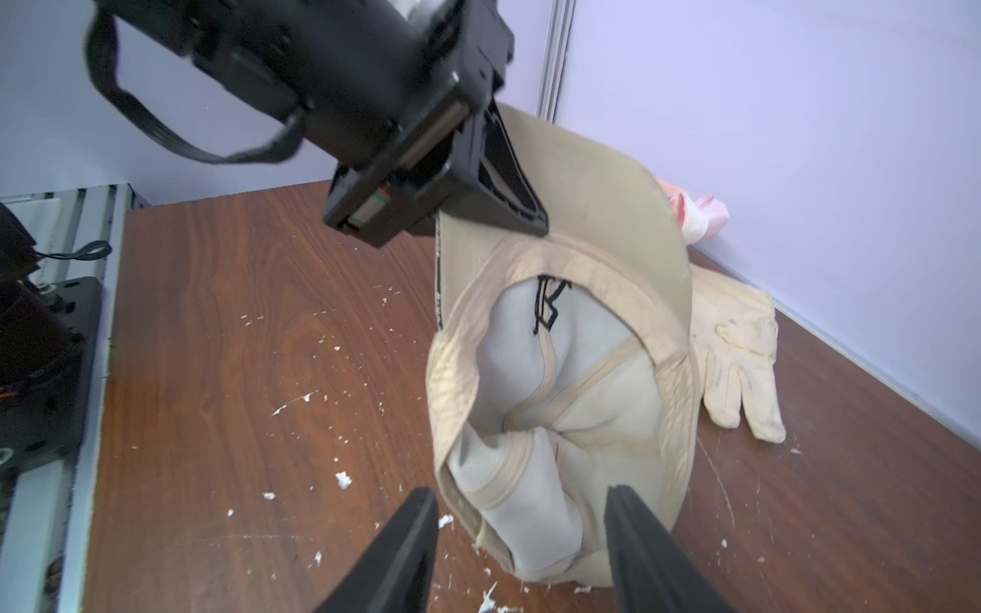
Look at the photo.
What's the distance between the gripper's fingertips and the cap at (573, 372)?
0.147 meters away.
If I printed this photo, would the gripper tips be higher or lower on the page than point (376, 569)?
The gripper tips are higher in the photo.
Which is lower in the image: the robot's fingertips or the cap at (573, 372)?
In the image, the robot's fingertips appear lower than the cap at (573, 372).
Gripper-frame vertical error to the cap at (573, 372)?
Shift 0.054 meters down.
